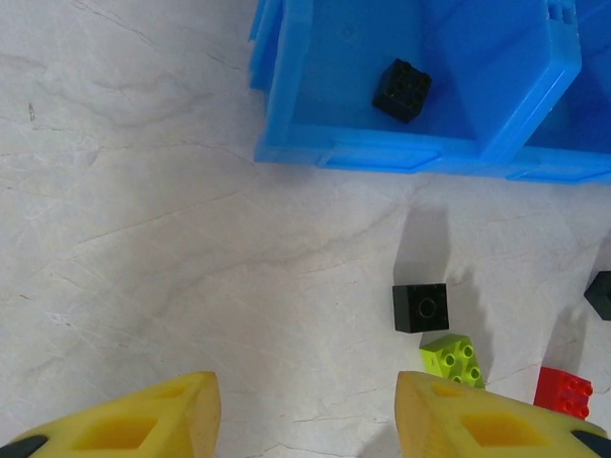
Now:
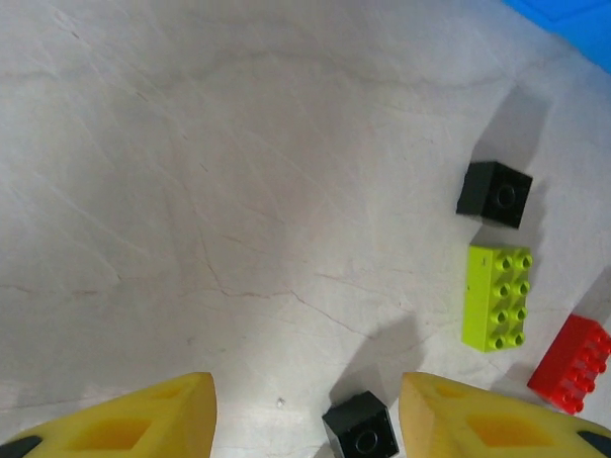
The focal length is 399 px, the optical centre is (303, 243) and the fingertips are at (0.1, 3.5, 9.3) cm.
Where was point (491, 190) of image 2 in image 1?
[412, 308]
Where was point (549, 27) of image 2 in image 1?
[410, 172]
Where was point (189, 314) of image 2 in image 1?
out of view
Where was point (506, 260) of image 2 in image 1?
[449, 356]
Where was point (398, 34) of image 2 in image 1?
[298, 217]
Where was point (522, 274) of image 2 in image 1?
[469, 361]
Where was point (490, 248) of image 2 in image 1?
[432, 350]
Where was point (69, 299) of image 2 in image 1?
out of view
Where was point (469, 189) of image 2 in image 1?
[398, 309]
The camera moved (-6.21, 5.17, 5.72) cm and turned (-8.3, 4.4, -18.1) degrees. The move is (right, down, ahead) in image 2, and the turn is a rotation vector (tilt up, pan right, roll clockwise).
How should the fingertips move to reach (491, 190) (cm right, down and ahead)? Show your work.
Match in image 1: (412, 308)
Lens distortion: small
Without the rotation = (412, 308) rotated by (8.3, -4.4, 18.1) degrees = (363, 275)
Shift in x = 363 - 491 = -128 px
Pixels from centre = 363 - 303 = 60 px
Depth = (focal length * move right - pixels from centre * move ahead) / shift = (399 * (-6.21) - 60 * 5.72) / (-128) = (-2477.79 - 343.2) / (-128) = -2820.99 / (-128) = 22.0 cm
Right of the camera ~ 10.5 cm
Down from the camera ~ -3.0 cm
From the fingertips = (right, down, depth) - fingertips = (10.5, -3.0, 22.0) - (0.1, 3.5, 9.3) = (10.4, -6.5, 12.7) cm
If I closed now, would that point be between the fingertips? no
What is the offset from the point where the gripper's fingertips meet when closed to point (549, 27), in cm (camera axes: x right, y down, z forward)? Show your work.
Match in image 1: (410, 172)
Lens distortion: small
Without the rotation = (410, 172) rotated by (8.3, -4.4, 18.1) degrees = (407, 146)
Shift in x = 407 - 549 = -142 px
Pixels from centre = 407 - 303 = 104 px
Depth = (focal length * move right - pixels from centre * move ahead) / shift = (399 * (-6.21) - 104 * 5.72) / (-142) = (-2477.79 - 594.88) / (-142) = -3072.67 / (-142) = 21.6 cm
Right of the camera ~ 13.5 cm
Down from the camera ~ -11.8 cm
From the fingertips = (right, down, depth) - fingertips = (13.5, -11.8, 21.6) - (0.1, 3.5, 9.3) = (13.4, -15.3, 12.3) cm
If I closed now, would that point be between the fingertips? no
